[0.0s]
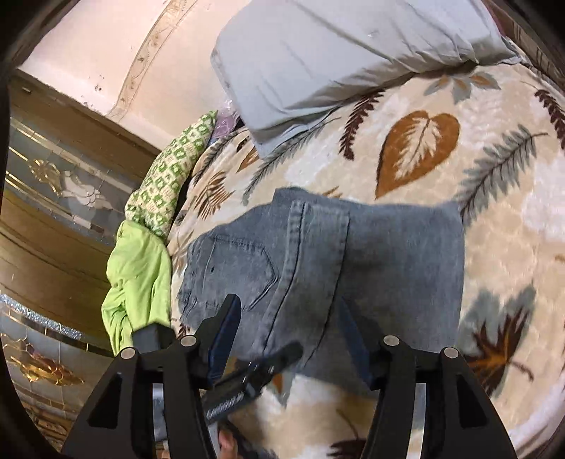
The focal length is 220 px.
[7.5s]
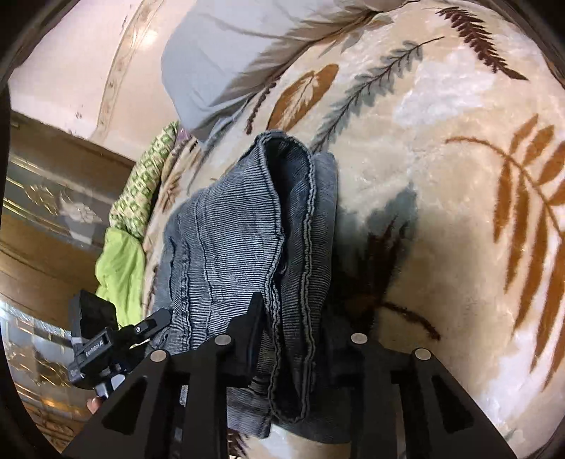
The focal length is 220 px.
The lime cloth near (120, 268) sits 54.2 cm from the camera.
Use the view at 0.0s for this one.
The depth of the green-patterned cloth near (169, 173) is 61.2 cm.
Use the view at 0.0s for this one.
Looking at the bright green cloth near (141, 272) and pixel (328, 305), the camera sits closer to pixel (328, 305).
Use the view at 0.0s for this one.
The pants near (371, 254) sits 20.2 cm from the camera.
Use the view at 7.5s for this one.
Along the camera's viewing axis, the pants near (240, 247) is 13.5 cm out.
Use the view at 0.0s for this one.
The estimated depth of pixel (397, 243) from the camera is 18.8 cm.
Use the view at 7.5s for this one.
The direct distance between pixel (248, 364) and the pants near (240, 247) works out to 7.9 cm.
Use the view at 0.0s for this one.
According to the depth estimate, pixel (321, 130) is 37.8 cm from the camera.
